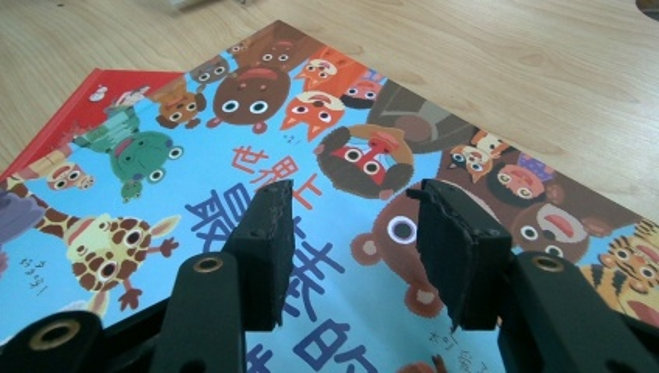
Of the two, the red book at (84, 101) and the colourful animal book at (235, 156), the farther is the red book.
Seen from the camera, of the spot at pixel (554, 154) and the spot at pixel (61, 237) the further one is the spot at pixel (554, 154).
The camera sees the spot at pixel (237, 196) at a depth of 14.7 centimeters.
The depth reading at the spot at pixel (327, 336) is 11.2 centimeters.
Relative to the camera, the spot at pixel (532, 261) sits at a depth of 6.4 centimeters.
